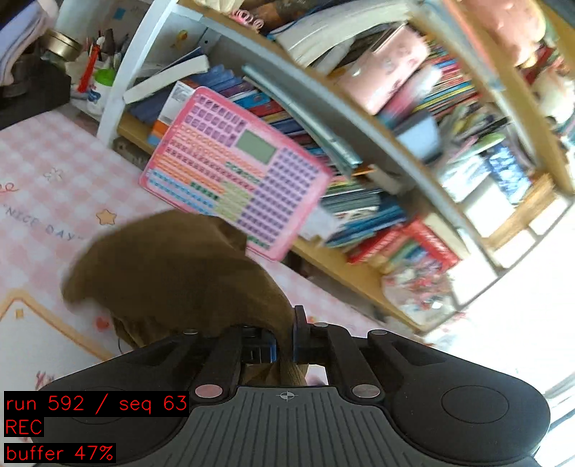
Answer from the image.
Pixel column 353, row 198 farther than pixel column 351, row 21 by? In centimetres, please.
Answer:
27.5 centimetres
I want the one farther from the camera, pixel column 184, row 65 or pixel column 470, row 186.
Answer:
pixel column 470, row 186
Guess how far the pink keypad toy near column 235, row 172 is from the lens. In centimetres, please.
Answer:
46.6 centimetres
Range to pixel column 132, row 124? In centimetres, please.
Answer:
46.5 centimetres
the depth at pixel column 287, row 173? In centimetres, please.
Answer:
48.8 centimetres
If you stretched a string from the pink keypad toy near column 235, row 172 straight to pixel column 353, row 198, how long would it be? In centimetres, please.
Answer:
25.2 centimetres
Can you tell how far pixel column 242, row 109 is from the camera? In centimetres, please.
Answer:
43.4 centimetres
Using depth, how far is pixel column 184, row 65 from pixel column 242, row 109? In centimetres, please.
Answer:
13.9 centimetres
